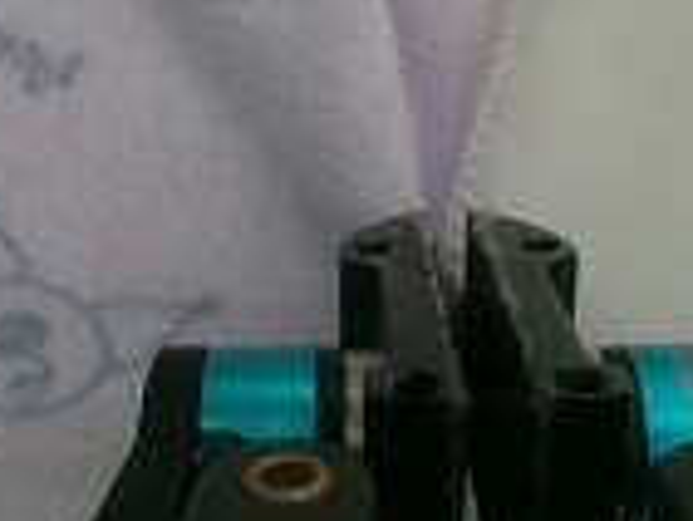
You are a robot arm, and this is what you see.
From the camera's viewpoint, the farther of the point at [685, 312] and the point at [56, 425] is the point at [685, 312].
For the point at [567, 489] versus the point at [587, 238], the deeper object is the point at [587, 238].
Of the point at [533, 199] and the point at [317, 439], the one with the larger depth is the point at [533, 199].
